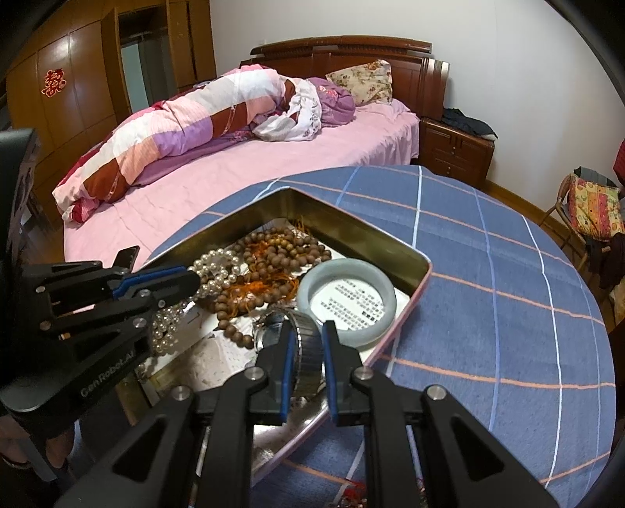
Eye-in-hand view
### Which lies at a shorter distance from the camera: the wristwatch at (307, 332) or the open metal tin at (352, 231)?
the wristwatch

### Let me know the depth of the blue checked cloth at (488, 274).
approximately 18.6 centimetres

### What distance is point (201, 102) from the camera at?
approximately 66.9 centimetres

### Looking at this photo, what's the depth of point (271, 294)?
approximately 17.2 centimetres

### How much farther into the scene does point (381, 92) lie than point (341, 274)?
approximately 99.2 centimetres

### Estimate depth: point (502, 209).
approximately 25.1 centimetres

